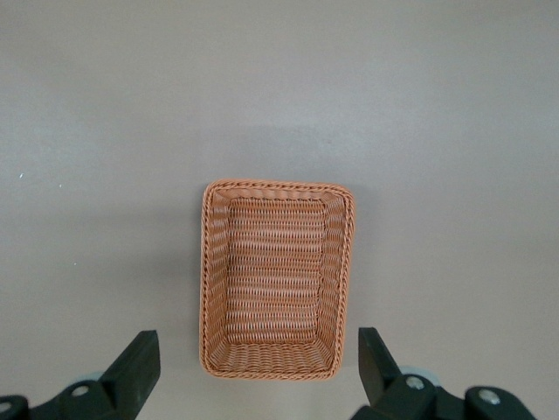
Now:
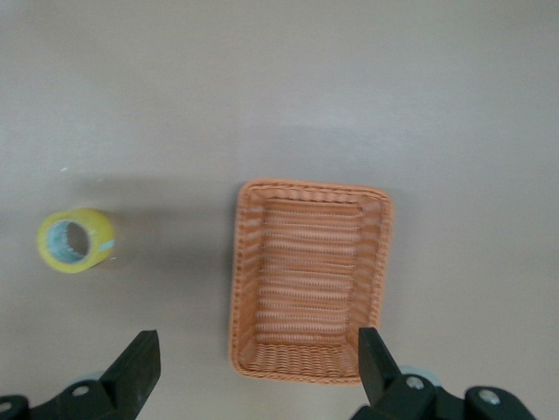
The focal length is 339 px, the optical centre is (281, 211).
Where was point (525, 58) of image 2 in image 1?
[475, 56]
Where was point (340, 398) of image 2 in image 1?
[312, 393]
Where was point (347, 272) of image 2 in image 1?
[314, 269]
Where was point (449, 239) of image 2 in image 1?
[411, 232]
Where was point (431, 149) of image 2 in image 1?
[391, 145]
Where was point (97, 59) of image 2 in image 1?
[52, 62]
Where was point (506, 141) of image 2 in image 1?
[461, 136]
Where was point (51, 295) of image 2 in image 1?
[13, 305]
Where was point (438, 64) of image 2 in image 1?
[393, 62]
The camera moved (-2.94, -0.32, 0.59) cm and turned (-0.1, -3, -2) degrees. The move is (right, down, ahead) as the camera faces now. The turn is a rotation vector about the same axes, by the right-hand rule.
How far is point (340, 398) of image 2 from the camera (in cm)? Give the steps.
Match in image 1: (312, 393)
Lens distortion: small
Without the rotation = (312, 393) rotated by (0.1, 3, 2) degrees = (324, 395)
Shift in x = 324 - 340 = -16 px
Pixels from centre = 324 - 281 = 43 px
Depth = (focal length * move right - pixels from centre * move ahead) / shift = (339 * (-2.94) - 43 * 0.59) / (-16) = (-996.66 - 25.37) / (-16) = -1022.03 / (-16) = 63.9 cm
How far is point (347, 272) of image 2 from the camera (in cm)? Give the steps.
Match in image 1: (314, 269)
Lens distortion: small
Without the rotation = (314, 269) rotated by (0.1, 3, 2) degrees = (330, 270)
Shift in x = 330 - 347 = -17 px
Pixels from centre = 330 - 281 = 49 px
Depth = (focal length * move right - pixels from centre * move ahead) / shift = (339 * (-2.94) - 49 * 0.59) / (-17) = (-996.66 - 28.91) / (-17) = -1025.57 / (-17) = 60.3 cm
